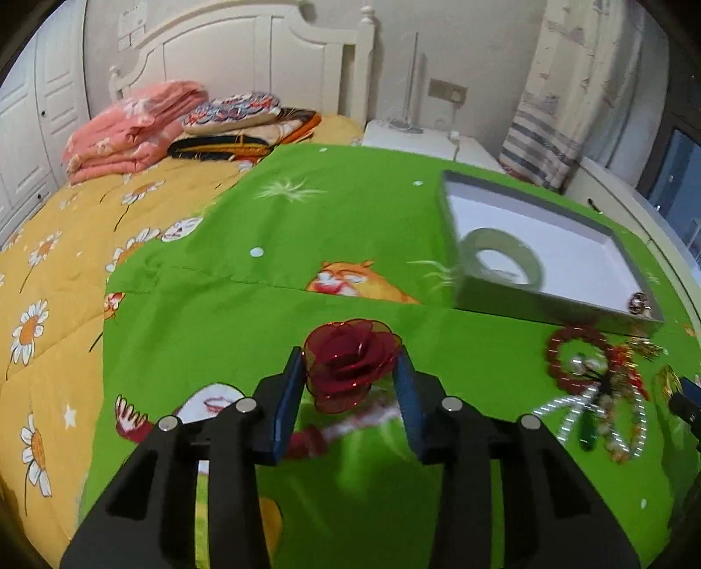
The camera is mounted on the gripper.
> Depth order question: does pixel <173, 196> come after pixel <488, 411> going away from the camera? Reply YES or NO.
YES.
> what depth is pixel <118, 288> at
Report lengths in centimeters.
21.3cm.
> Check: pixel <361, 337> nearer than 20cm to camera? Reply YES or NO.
YES.
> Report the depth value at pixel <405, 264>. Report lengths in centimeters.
20.1cm.
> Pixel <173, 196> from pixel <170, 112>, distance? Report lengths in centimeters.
59.8cm.
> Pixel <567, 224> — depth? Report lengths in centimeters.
26.4cm.
